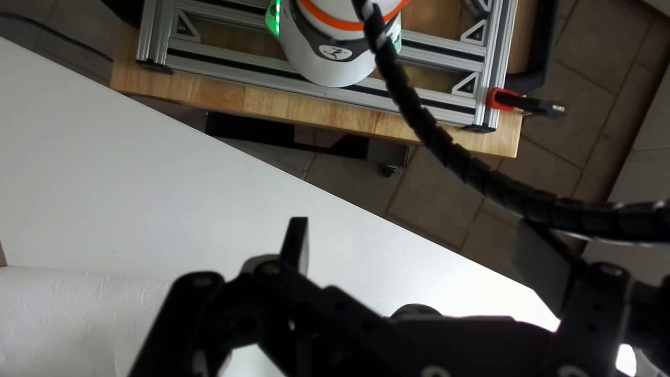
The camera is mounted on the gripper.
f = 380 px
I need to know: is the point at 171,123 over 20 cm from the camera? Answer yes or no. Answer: yes
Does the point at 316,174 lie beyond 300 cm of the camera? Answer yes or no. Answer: no
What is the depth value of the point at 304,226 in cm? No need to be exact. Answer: roughly 15 cm
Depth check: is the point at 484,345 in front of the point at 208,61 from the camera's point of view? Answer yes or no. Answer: yes
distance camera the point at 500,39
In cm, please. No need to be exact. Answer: roughly 55 cm
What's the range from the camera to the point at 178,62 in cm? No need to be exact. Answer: roughly 51 cm
